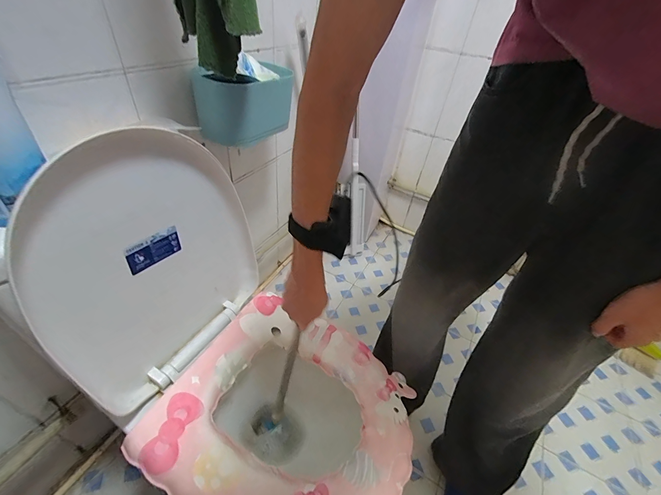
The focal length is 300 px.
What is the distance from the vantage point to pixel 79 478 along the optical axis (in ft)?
2.380

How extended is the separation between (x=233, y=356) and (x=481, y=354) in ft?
1.714

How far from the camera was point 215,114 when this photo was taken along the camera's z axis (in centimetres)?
65.5

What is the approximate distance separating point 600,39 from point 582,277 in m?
0.330

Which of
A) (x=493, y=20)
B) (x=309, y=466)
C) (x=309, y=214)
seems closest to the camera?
(x=309, y=214)

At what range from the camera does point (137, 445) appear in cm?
45.5

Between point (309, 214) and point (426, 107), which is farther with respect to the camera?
point (426, 107)

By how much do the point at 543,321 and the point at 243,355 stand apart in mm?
541

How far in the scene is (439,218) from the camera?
0.540 meters

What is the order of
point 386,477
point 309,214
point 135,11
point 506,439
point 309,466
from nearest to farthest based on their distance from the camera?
point 309,214 → point 386,477 → point 309,466 → point 135,11 → point 506,439

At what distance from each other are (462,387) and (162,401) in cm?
65.6

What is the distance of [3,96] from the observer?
30.1 centimetres

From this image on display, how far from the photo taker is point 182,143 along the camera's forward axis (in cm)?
43.5

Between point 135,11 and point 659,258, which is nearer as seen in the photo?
point 659,258

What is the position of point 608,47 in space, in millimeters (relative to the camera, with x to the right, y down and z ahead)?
(211, -152, 226)

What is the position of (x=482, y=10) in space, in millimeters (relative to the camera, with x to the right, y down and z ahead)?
(519, -810, 1015)

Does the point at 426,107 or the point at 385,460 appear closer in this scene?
the point at 385,460

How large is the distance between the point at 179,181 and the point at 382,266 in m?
1.066

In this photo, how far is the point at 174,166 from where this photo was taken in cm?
45.1

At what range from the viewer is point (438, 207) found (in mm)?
534

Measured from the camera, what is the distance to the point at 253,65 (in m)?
0.660

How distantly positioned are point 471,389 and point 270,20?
3.368 ft

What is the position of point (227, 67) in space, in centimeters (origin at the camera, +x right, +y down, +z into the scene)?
(-15.7, -27.5, 45.4)
